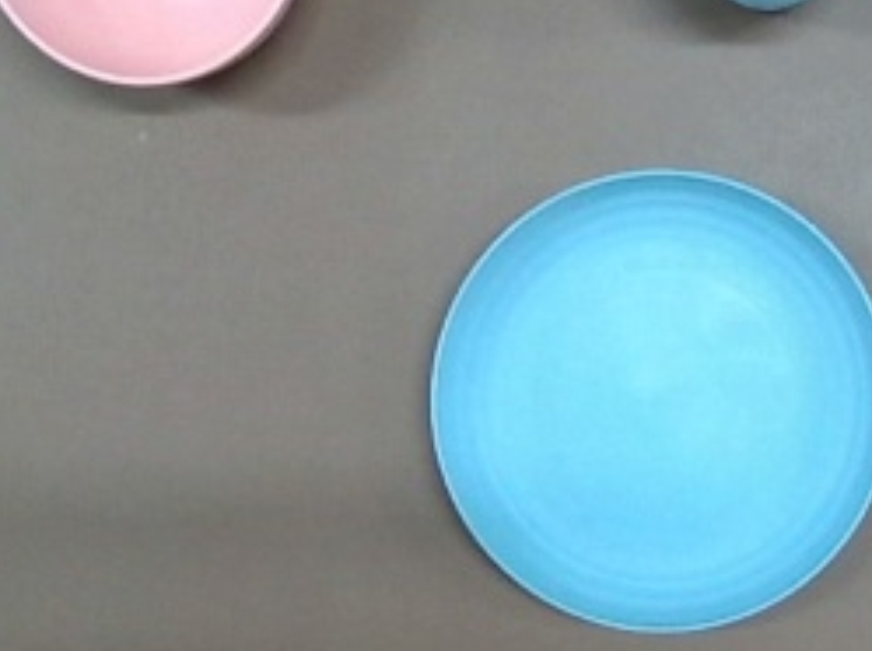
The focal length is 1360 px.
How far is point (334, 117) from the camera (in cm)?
58.8
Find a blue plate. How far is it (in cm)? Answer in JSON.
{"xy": [663, 369], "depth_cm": 59.6}
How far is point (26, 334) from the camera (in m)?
0.61
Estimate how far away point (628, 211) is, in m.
0.59
